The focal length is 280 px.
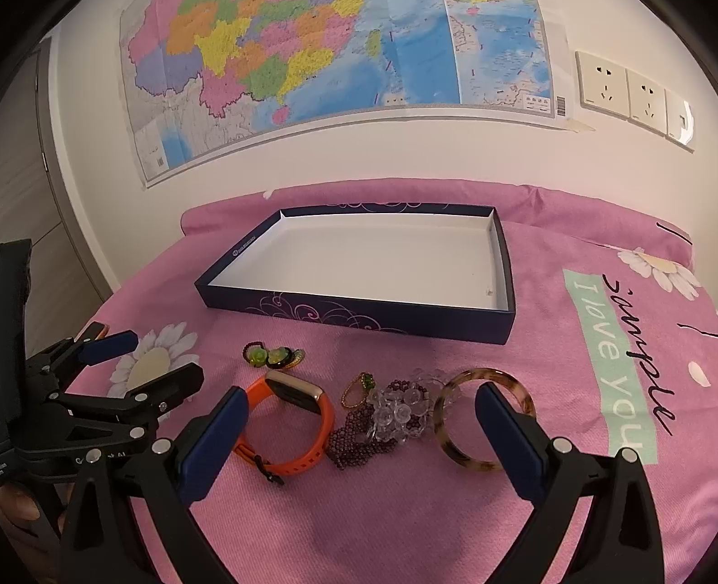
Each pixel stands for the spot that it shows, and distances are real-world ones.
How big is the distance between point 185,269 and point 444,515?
17.33 inches

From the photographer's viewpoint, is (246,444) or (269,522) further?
(246,444)

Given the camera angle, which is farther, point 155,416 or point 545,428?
point 545,428

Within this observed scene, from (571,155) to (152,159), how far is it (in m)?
0.871

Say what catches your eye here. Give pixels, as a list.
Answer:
- coloured map [341,63]

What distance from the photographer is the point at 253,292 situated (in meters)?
0.231

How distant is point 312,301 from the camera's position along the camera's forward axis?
0.697 ft

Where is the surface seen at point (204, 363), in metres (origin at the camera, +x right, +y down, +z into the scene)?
(-0.134, 0.060, 0.209)

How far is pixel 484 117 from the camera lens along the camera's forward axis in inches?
11.68

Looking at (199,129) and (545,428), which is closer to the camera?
(545,428)

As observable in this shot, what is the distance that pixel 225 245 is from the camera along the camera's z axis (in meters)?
0.421

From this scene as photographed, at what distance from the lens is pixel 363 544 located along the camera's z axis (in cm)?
9.3

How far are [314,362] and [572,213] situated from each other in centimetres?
38.9

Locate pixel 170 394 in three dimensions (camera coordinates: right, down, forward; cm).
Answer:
(-9.7, 5.0, 11.1)

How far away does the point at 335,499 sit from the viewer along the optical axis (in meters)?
0.115

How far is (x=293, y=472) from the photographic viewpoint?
12.2 centimetres

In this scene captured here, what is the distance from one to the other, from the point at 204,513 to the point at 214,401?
0.283 ft

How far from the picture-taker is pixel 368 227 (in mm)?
352
